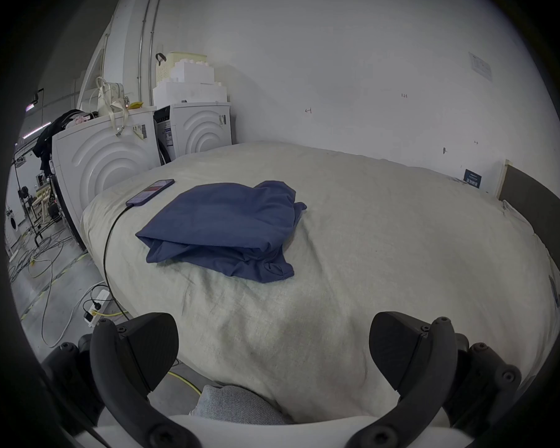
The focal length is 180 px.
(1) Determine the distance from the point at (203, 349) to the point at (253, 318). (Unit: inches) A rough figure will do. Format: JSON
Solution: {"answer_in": 2}
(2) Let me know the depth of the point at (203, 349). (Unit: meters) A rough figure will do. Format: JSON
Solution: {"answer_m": 0.13}
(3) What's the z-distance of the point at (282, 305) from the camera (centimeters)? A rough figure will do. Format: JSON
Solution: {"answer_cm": 17}
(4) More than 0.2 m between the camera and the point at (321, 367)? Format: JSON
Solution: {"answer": false}
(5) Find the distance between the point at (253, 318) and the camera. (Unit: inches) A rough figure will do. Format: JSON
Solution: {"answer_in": 6}
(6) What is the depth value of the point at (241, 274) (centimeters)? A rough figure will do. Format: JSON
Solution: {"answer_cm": 19}
